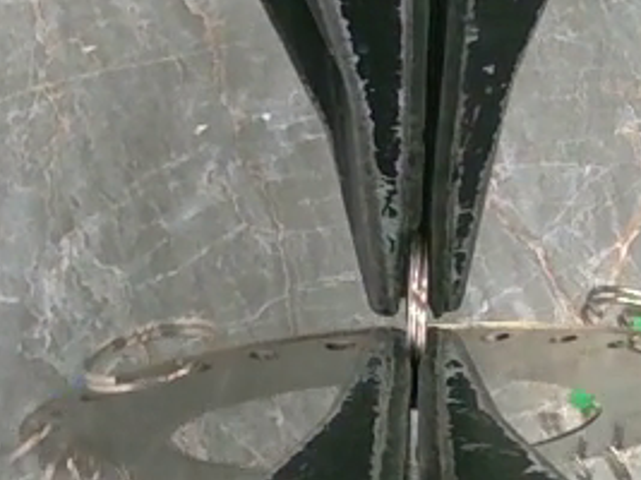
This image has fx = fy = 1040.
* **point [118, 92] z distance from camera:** 15.4 inches.
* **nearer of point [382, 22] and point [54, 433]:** Point [382, 22].
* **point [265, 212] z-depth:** 14.3 inches.
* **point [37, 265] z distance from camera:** 14.5 inches.
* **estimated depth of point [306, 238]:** 14.1 inches.
